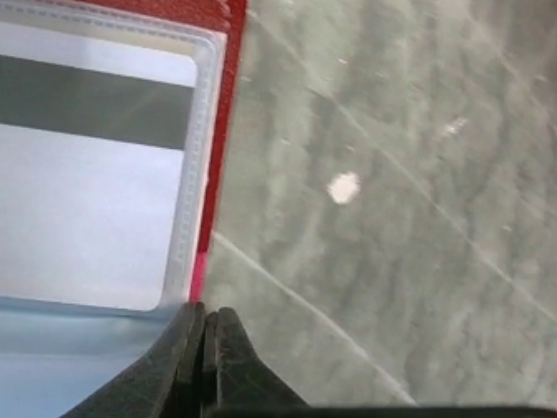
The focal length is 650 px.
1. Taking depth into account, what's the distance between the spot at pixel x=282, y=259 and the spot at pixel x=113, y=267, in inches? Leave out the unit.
1.6
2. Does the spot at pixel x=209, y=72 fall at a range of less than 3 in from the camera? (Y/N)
N.
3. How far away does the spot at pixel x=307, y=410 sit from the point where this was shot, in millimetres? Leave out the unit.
35
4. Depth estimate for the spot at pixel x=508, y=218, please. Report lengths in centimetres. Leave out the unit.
16.8
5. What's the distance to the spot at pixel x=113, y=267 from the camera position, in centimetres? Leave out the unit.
13.7
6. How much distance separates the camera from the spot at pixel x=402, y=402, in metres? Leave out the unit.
0.178
